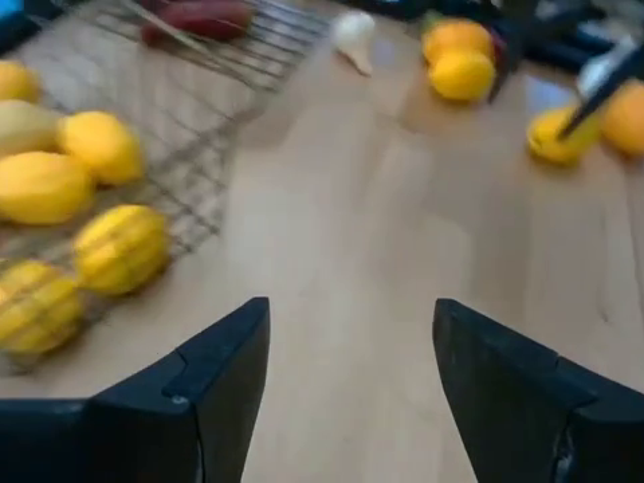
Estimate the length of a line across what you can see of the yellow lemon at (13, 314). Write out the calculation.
Real size ≈ 5.4 cm
Opposite edges: (2, 349), (31, 260)
Apparent size = √((31 − 2)² + (349 − 260)²) = 94 px
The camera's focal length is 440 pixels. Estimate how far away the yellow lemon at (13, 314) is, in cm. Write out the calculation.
Distance = focal length × real size ÷ apparent size = 440 × 5.4 ÷ 94 = 25.3 cm
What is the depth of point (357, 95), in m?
0.455
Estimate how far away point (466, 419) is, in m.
0.087
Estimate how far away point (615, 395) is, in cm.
6.1
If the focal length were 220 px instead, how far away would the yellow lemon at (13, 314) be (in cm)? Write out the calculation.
Distance = focal length × real size ÷ apparent size = 220 × 5.4 ÷ 94 = 12.6 cm
